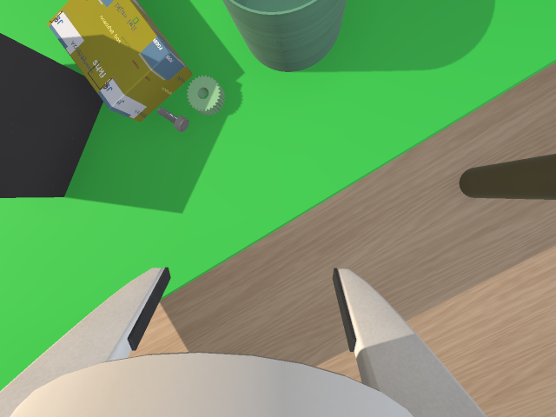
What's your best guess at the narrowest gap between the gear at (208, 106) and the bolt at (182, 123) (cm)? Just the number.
1.3
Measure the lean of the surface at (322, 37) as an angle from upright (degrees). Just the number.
2
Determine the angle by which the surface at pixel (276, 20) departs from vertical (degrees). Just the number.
1
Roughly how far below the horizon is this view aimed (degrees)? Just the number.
81
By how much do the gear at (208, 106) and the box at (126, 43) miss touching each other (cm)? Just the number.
1.3
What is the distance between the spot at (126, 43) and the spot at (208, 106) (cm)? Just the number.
8.5
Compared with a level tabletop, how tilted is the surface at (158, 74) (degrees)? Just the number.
90
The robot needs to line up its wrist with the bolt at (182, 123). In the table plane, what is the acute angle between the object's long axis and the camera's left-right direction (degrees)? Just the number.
32
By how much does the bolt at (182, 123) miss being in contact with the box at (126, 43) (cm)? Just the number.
0.8
